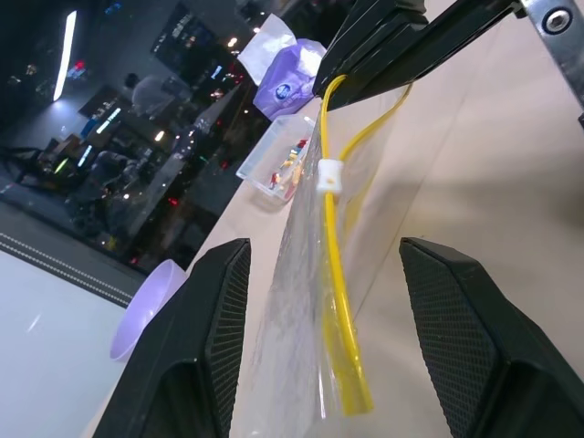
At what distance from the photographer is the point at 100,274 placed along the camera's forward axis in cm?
68.9

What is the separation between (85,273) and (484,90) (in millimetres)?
688

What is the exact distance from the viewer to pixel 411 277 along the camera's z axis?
0.317 ft

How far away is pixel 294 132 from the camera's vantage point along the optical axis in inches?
20.27

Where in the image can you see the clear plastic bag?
(314,273)

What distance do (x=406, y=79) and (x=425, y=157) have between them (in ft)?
0.51

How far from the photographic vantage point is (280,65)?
57.6cm

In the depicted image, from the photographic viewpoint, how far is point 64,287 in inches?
25.90

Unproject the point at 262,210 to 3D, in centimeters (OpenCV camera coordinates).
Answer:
(-3.9, -1.6, 47.1)

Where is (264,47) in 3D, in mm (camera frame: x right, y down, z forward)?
(-47, -290, 598)

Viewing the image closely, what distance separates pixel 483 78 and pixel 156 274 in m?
0.42

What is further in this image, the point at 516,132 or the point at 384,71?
the point at 516,132

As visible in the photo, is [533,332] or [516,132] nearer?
[533,332]

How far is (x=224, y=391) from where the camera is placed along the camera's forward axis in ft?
0.22

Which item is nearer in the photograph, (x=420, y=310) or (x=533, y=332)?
(x=533, y=332)

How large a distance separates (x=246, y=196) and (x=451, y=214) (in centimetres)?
36.6

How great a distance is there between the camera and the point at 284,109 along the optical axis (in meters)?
0.61

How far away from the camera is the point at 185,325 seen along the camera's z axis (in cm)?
6.3
